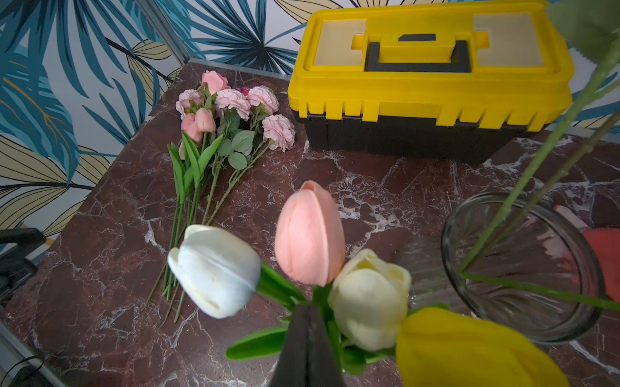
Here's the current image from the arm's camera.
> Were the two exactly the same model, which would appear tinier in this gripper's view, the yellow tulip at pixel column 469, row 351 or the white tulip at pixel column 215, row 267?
The white tulip
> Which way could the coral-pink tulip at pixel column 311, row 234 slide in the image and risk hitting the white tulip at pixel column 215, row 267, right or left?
Left
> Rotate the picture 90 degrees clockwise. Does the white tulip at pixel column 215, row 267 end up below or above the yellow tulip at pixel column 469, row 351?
Above
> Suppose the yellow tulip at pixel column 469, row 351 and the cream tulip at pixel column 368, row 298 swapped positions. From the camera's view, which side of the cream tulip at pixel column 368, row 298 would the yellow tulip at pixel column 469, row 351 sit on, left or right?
Left
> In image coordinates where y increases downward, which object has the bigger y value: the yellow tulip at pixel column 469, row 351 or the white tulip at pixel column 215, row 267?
The yellow tulip
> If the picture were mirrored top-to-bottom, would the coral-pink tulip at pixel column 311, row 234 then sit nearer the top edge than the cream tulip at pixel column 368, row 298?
No
